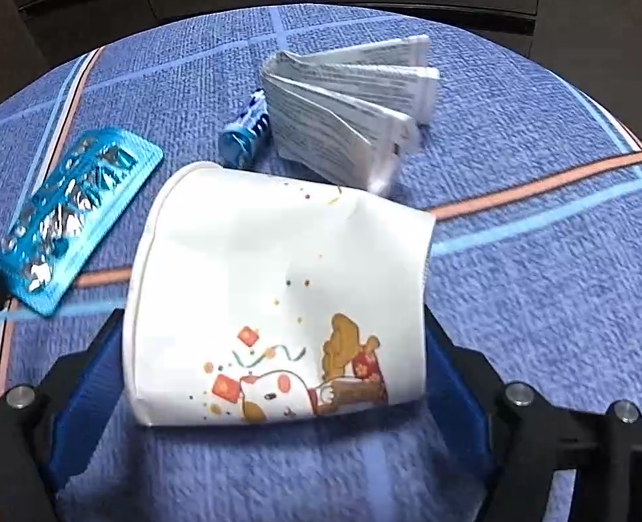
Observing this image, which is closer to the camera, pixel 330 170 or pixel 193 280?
pixel 193 280

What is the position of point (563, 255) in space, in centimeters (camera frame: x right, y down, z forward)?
(9.3, 0.1, 13.8)

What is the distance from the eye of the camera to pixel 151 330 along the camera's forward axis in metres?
0.10

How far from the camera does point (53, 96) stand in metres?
0.24

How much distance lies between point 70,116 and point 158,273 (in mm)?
192

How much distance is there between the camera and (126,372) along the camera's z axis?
10.3cm

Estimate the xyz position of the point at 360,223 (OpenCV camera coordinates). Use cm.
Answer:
(1.0, -0.9, 10.0)

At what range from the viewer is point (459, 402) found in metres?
0.08

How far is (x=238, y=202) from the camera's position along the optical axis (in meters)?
0.11

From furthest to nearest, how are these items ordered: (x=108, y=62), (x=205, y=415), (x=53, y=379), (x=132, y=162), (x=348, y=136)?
1. (x=108, y=62)
2. (x=132, y=162)
3. (x=348, y=136)
4. (x=205, y=415)
5. (x=53, y=379)

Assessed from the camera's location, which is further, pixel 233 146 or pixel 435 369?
pixel 233 146

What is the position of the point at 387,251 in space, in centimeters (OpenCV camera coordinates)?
(1.5, -0.2, 9.4)

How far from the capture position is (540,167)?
158 mm

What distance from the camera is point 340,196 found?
106 millimetres

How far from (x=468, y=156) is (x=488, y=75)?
63 mm

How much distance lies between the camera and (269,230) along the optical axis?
4.10 inches

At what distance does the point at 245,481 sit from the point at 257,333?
0.05 m

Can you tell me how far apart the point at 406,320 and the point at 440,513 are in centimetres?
6.7

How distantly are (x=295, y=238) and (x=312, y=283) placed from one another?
13mm

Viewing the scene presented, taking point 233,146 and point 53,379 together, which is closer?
point 53,379

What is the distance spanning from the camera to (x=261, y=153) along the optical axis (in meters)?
0.18

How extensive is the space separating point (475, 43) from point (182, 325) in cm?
22.1

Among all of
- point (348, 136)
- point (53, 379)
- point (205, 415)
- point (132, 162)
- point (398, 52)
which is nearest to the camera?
point (53, 379)
